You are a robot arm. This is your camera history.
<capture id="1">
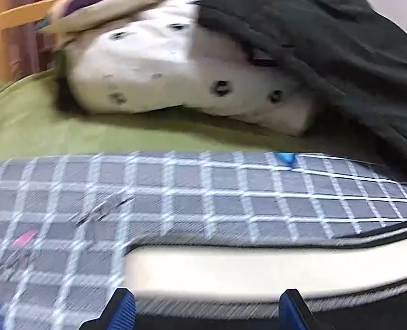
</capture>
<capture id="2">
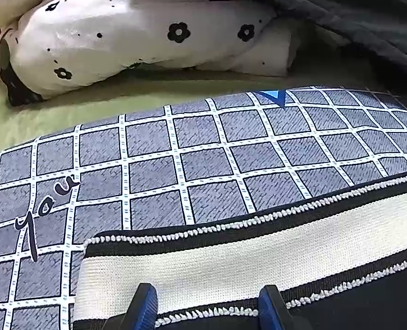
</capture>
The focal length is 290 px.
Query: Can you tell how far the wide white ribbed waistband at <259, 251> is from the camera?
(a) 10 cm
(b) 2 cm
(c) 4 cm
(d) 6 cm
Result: (a)
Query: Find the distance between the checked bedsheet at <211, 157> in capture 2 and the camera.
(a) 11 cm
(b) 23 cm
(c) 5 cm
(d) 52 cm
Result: (b)
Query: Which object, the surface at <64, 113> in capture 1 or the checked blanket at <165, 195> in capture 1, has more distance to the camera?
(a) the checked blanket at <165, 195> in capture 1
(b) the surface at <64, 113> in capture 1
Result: (b)
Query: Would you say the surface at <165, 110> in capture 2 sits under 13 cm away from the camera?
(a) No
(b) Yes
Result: (a)
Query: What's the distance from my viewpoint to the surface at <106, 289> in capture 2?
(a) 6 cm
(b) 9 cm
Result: (b)
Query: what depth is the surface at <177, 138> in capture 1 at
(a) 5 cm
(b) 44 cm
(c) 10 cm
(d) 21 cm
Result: (b)
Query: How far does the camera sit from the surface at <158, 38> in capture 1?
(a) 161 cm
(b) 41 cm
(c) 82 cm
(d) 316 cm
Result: (b)
